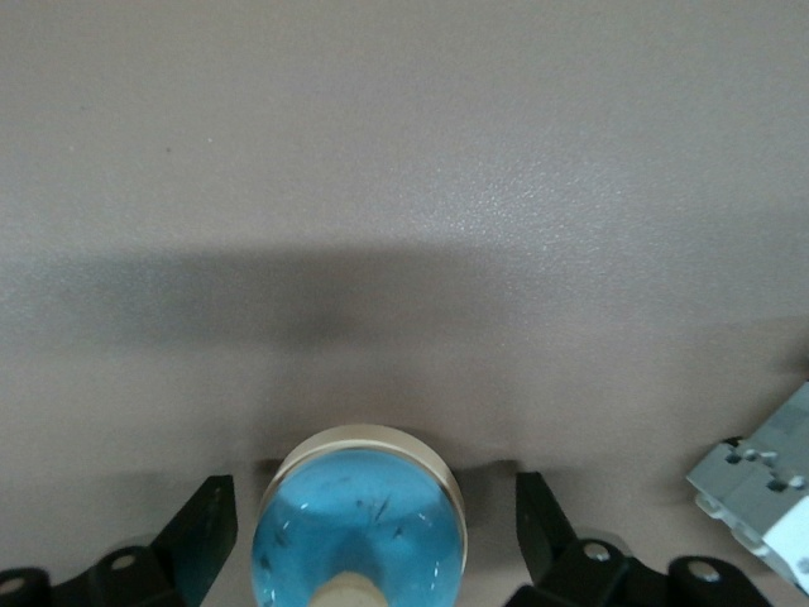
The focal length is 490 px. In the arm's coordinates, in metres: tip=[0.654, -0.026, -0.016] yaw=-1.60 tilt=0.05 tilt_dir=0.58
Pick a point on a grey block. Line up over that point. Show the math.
Grey block: at (759, 487)
Where the gripper would land: (375, 483)
Offset right in the picture ≈ 0.105 m
Offset up in the picture ≈ 0.013 m
Picture right, in the arm's axes = (cos(yaw), sin(yaw)) = (cos(-1.60), sin(-1.60)) = (-0.029, -1.000)
Picture up, in the arm's axes = (-sin(yaw), cos(yaw)) = (1.000, -0.029)
Move = offset right × picture right + offset up × picture up = 0.105 × (-0.029, -1.000) + 0.013 × (1.000, -0.029) = (0.010, -0.105) m
Target = tip + move = (0.654, -0.026) + (0.010, -0.105) = (0.664, -0.131) m
Distance to move = √(0.010² + (-0.105)²) = 0.105 m
Lined up before the move (within 0.02 m)? 0.105 ≥ 0.02, so no
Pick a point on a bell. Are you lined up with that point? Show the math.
Bell: at (360, 531)
Where the gripper would land: (375, 483)
Offset right in the picture ≈ 0.001 m
Offset up in the picture ≈ 0.007 m (measured in the arm's xy plane; from this camera angle, the point appears below the landing spot)
Picture right, in the arm's axes = (cos(yaw), sin(yaw)) = (cos(-1.60), sin(-1.60)) = (-0.029, -1.000)
Picture up, in the arm's axes = (-sin(yaw), cos(yaw)) = (1.000, -0.029)
Move = offset right × picture right + offset up × picture up = 0.001 × (-0.029, -1.000) + 0.007 × (1.000, -0.029) = (0.007, -0.001) m
Target = tip + move = (0.654, -0.026) + (0.007, -0.001) = (0.661, -0.027) m
Distance to move = √(0.007² + (-0.001)²) = 0.007 m
Lined up (within 0.02 m)? 0.007 < 0.02, so yes
